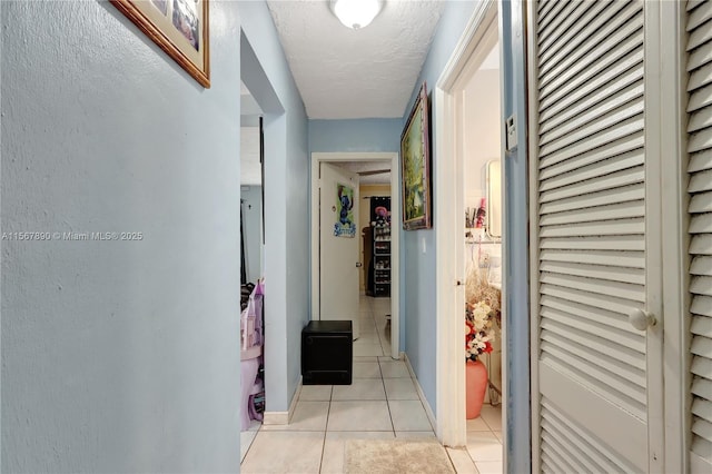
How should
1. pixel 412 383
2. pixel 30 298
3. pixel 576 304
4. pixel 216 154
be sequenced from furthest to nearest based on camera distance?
pixel 412 383, pixel 216 154, pixel 576 304, pixel 30 298

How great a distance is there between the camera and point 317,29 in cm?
204

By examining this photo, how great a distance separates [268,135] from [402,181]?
1.47 meters

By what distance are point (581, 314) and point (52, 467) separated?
1.03m

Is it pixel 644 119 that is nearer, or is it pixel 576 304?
pixel 644 119

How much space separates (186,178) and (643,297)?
3.53 feet

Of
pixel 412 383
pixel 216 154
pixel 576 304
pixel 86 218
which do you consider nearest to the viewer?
pixel 86 218

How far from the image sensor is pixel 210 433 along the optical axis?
1.07 m

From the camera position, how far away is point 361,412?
247 centimetres

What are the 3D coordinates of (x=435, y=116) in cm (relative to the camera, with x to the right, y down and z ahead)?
(50, -76, 212)

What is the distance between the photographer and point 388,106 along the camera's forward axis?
3.22m

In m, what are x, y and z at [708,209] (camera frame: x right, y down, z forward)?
(0.53, -0.04, 0.51)

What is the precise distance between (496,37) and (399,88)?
1512 mm

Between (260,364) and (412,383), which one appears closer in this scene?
(260,364)

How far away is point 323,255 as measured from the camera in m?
3.64

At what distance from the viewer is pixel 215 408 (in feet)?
3.65

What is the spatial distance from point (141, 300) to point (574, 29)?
1155mm

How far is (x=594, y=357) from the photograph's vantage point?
74 cm

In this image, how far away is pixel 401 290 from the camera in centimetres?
360

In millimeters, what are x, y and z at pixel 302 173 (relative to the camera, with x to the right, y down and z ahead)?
(-499, -592, 3111)

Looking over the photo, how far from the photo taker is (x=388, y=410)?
249 cm

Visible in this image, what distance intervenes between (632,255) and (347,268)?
357 centimetres

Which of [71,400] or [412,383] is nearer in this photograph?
[71,400]
